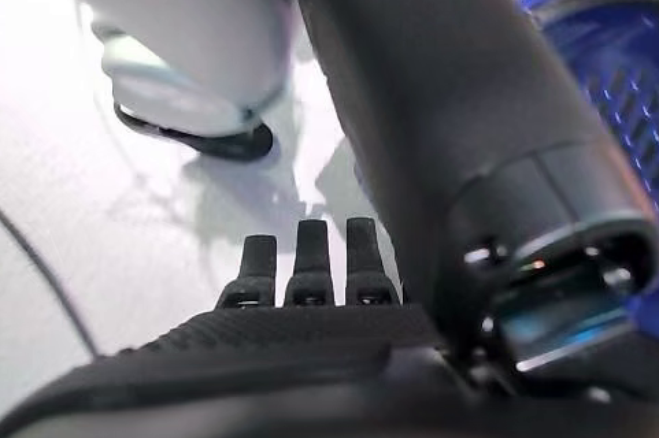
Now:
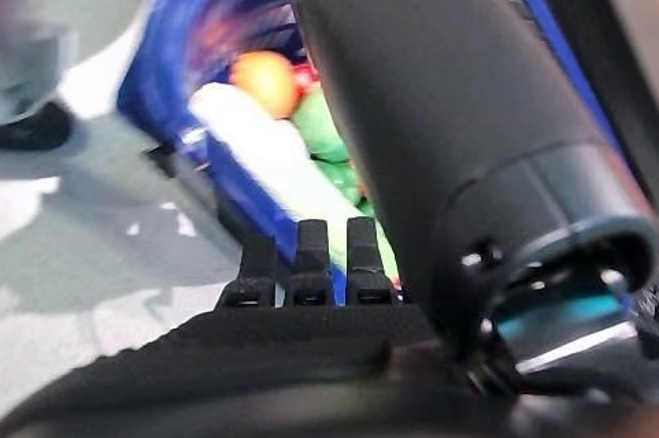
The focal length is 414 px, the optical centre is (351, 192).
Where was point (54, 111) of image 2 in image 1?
[265, 133]
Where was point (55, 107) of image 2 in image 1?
[267, 129]
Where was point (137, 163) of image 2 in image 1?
[313, 183]
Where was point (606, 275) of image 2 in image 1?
on the gripper
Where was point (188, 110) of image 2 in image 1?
hidden
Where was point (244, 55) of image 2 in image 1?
hidden
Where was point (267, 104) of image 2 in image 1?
hidden
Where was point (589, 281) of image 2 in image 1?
on the gripper
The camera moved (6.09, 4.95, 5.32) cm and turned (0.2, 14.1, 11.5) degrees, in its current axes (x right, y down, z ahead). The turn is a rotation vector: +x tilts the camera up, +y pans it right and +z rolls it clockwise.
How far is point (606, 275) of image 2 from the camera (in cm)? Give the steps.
Match in image 1: it moves with the camera, so can't triangulate
Depth ≈ 5.7 cm
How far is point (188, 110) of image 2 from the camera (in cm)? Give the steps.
Match in image 1: hidden, so can't triangulate
Depth ≈ 21.2 cm
